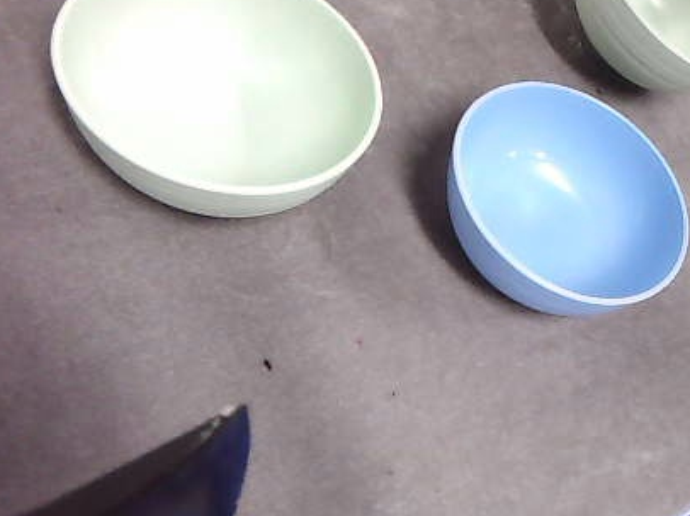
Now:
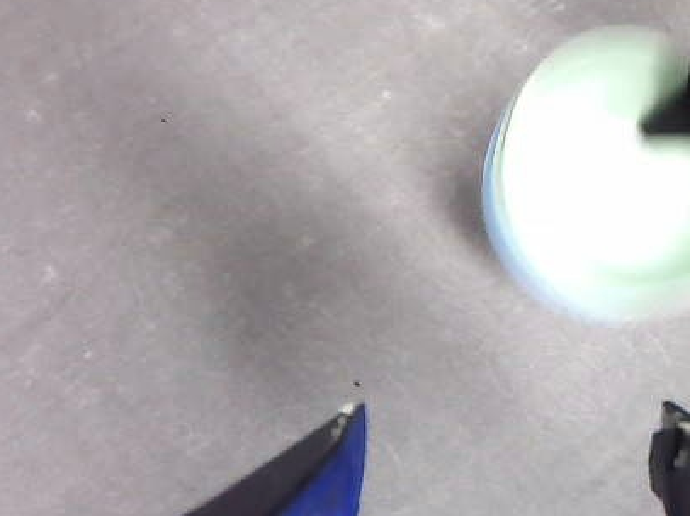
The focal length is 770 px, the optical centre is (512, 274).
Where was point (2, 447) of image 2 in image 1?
out of view
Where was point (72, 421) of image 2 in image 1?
out of view
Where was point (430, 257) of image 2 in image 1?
[421, 78]
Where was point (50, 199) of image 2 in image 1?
out of view
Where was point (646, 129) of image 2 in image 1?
out of view
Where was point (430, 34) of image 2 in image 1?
out of view
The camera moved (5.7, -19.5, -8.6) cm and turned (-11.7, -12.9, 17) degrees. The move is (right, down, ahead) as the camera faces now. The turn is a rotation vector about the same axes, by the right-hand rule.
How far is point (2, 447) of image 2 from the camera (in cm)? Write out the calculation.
Match in image 1: out of view, so can't triangulate
Depth by eye ≈ 46.2 cm
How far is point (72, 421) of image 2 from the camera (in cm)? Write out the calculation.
Match in image 1: out of view, so can't triangulate
Depth by eye ≈ 47.0 cm
